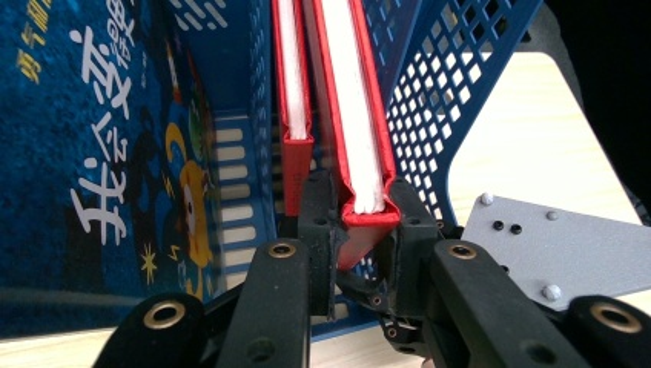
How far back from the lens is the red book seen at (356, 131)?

9.5 centimetres

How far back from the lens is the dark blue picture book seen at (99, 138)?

12.0 centimetres

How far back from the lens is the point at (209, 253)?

27.0 centimetres

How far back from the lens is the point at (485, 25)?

24.1 centimetres

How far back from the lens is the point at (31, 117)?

8.7 centimetres

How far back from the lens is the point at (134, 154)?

14.7 centimetres

